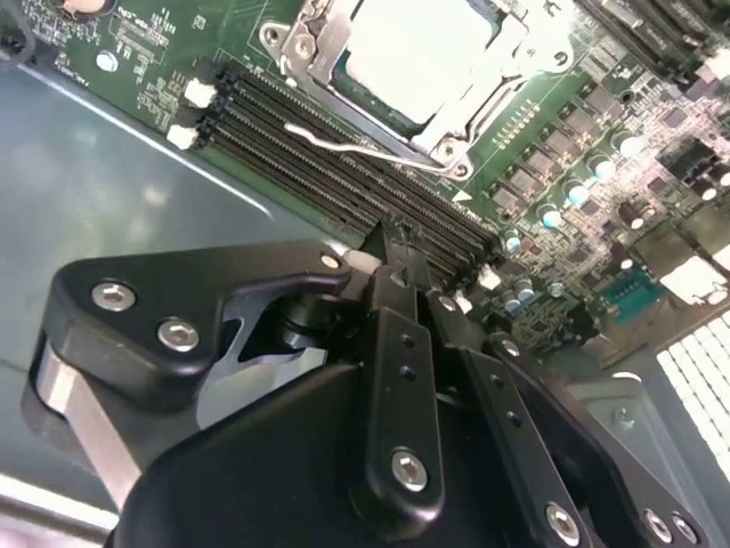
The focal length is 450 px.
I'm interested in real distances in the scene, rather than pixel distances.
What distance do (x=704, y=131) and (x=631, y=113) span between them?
31mm

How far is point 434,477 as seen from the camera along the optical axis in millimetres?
63

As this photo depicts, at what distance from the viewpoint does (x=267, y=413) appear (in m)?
0.069

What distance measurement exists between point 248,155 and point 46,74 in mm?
85

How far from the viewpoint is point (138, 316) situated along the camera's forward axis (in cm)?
6.9

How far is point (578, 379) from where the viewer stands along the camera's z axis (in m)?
0.217

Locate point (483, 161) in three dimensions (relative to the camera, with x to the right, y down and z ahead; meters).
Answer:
(0.052, -0.047, 0.194)

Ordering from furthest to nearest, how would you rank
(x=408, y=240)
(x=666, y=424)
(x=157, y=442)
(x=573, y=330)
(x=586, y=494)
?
(x=573, y=330)
(x=666, y=424)
(x=408, y=240)
(x=586, y=494)
(x=157, y=442)

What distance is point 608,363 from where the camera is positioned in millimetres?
221

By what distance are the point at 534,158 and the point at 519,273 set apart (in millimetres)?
65

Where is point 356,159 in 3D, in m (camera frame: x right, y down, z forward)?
(-0.003, -0.049, 0.197)

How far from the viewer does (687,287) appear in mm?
190

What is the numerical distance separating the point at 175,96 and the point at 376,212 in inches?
3.92

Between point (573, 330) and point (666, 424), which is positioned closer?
point (666, 424)

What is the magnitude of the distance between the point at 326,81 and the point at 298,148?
33 millimetres

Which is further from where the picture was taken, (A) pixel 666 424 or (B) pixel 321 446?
(A) pixel 666 424

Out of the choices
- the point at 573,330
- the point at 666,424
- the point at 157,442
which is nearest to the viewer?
the point at 157,442

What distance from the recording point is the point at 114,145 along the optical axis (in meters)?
0.181

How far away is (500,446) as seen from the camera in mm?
75

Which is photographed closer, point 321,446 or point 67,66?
point 321,446

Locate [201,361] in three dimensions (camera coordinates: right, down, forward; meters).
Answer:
(-0.024, 0.013, 0.068)

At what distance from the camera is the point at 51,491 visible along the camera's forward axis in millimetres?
87

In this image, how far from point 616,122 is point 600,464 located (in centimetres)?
14.5
